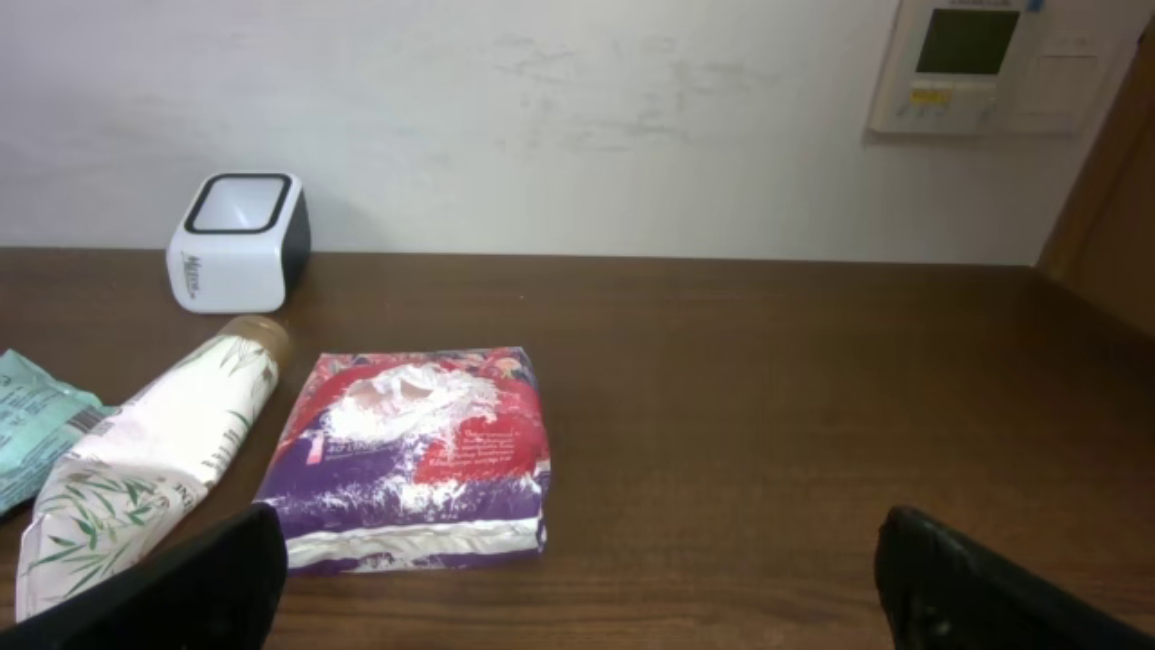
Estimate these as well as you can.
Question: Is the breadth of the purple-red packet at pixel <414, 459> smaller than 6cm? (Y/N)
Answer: N

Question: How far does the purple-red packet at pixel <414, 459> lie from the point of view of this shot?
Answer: 26.7cm

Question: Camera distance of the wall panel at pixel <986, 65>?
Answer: 55.0cm

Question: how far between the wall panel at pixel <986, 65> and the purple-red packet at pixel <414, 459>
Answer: 62.5cm

